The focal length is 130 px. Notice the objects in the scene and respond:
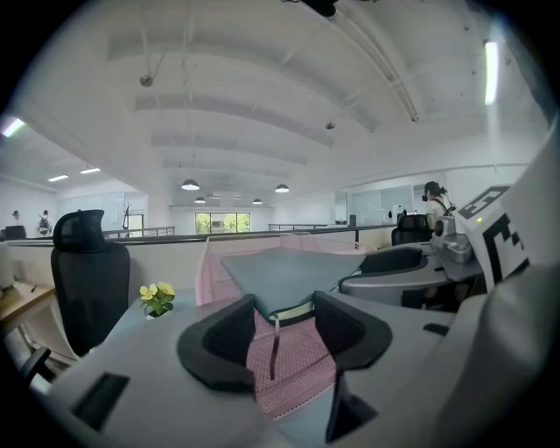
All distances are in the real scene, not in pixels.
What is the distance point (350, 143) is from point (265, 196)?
4.38 meters

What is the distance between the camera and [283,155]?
4236 millimetres

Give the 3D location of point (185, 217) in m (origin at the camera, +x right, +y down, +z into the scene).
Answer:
(-4.315, -0.362, 5.134)

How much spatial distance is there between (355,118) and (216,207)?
6017mm

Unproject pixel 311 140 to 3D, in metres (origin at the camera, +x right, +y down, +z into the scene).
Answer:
(0.884, -2.562, 3.517)

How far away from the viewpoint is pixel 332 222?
14.521ft

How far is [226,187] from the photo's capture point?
5.64 meters

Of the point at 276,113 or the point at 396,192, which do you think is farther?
the point at 396,192

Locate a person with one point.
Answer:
[433,200]

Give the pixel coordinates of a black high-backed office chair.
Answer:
[87,271]

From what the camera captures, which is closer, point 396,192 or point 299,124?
point 299,124

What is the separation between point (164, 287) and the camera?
288 millimetres

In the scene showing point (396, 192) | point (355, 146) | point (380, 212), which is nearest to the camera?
point (355, 146)

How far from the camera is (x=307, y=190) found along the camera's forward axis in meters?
4.88

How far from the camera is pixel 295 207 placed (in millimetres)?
5548

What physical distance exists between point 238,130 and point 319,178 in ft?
9.80

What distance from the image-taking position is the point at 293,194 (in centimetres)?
549.8

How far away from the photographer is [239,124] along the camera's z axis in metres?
2.83

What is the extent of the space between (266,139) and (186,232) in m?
5.09
